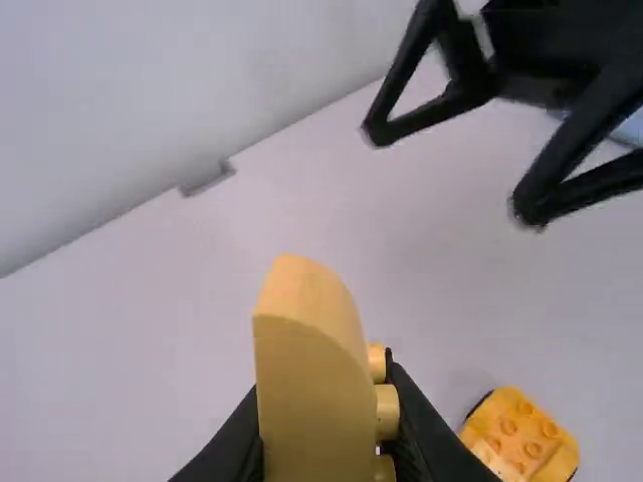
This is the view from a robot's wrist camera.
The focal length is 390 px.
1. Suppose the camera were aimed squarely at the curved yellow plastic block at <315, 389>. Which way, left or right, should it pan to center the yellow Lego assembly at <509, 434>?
Right
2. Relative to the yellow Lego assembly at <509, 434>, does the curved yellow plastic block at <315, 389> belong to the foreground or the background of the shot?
The foreground
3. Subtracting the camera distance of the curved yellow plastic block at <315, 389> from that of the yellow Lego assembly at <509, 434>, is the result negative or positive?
Positive
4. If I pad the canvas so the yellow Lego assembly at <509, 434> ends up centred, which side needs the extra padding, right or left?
Right
